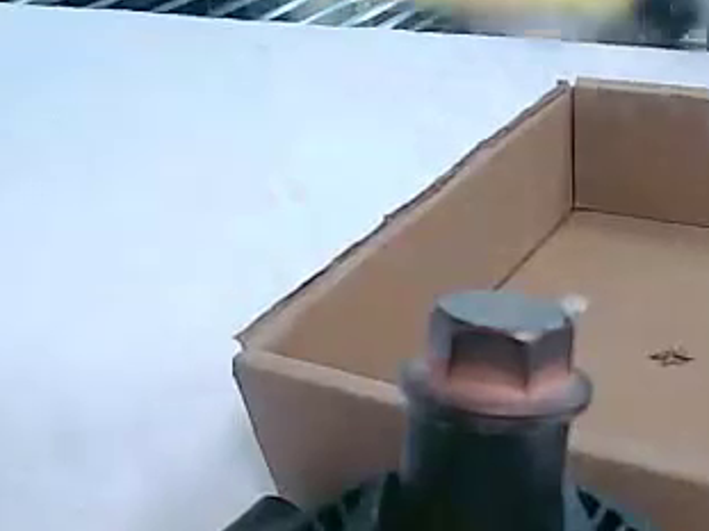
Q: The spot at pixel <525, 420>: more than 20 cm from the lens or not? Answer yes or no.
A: No.
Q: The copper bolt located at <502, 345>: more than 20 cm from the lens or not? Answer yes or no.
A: No.
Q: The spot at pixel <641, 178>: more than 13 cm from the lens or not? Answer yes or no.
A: Yes.
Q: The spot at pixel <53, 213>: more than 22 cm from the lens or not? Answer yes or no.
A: Yes.
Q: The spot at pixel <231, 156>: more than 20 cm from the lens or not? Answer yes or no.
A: Yes.
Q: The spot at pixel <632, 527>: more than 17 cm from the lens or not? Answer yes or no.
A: No.
